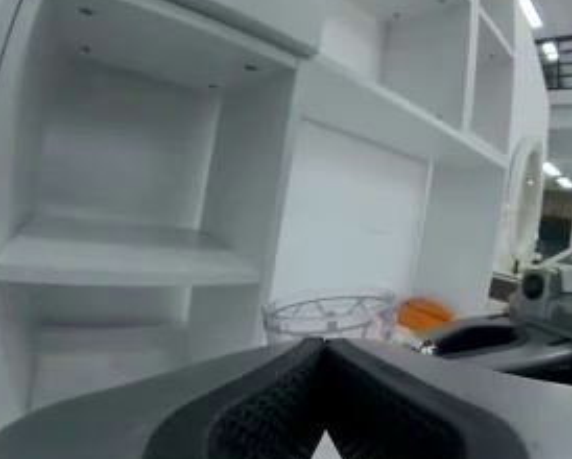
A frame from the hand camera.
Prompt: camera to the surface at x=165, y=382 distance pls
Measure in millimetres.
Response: 79 millimetres

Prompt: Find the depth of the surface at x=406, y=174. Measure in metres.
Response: 0.843 metres

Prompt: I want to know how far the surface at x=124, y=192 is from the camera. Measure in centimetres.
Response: 46.6 centimetres

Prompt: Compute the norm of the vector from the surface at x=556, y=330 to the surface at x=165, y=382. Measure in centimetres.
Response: 19.5 centimetres

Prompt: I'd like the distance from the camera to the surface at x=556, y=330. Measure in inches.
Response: 5.6 inches

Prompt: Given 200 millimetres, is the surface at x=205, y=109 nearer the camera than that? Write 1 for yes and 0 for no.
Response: 0

